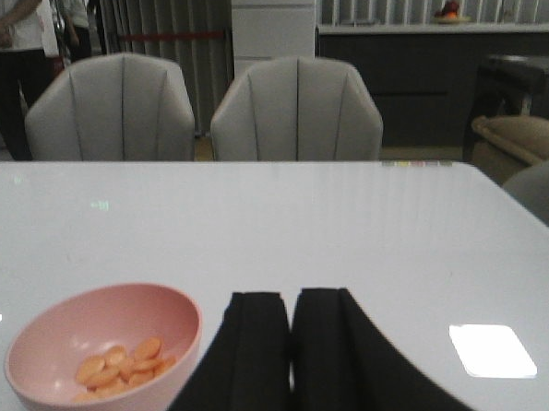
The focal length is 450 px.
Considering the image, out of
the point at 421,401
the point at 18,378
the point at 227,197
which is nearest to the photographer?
the point at 421,401

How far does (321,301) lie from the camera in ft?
0.33

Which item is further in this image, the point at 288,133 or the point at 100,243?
the point at 288,133

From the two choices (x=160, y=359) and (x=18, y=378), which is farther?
(x=160, y=359)

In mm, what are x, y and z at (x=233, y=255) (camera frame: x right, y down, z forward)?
(-49, 61, 551)

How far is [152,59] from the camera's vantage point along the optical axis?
1.32m

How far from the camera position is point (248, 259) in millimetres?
541

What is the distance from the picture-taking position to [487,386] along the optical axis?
351mm

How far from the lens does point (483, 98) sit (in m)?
1.81

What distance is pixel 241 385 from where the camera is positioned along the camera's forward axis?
0.08 m

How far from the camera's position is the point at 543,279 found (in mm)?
490

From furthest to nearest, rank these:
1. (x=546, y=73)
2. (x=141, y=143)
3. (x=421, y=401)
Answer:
1. (x=546, y=73)
2. (x=141, y=143)
3. (x=421, y=401)

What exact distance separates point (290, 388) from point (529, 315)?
1.418 ft

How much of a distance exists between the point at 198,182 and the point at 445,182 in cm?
42.5

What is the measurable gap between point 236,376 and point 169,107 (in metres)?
1.24

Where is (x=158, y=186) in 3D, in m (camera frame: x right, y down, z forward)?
(-0.200, -0.033, 0.783)

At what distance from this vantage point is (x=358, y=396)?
7.7cm

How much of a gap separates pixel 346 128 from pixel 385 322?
0.84m

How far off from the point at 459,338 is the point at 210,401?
384 millimetres

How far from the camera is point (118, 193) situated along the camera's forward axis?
0.76m

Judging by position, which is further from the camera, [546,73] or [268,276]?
[546,73]

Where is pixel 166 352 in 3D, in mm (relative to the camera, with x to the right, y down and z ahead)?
(-87, 119, 371)

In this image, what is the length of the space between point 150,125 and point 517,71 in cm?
125.5
